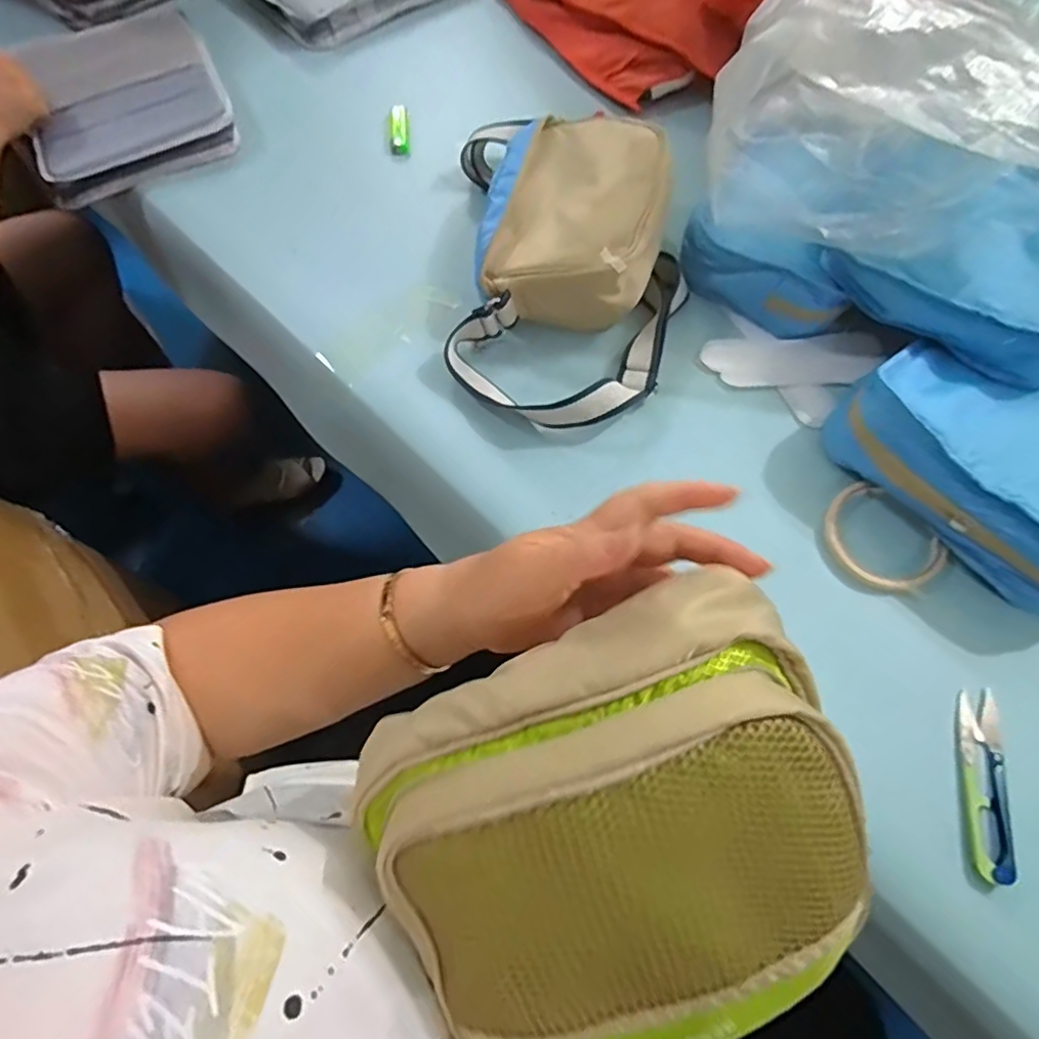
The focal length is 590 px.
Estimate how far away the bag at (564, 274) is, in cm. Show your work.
Edge pixels: (560, 118), (560, 429)
Physical size ≈ 29.2 cm
Size in the image = 429 - 118 = 311 px
Depth = focal length × physical size / size in the image = 590 × 29.2 / 311 = 55.4 cm
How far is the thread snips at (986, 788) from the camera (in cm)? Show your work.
Edge pixels: (970, 695), (991, 888)
Physical size ≈ 12.7 cm
Size in the image = √((991 - 970)² + (888 - 695)²) = 194 px
Depth = focal length × physical size / size in the image = 590 × 12.7 / 194 = 38.6 cm
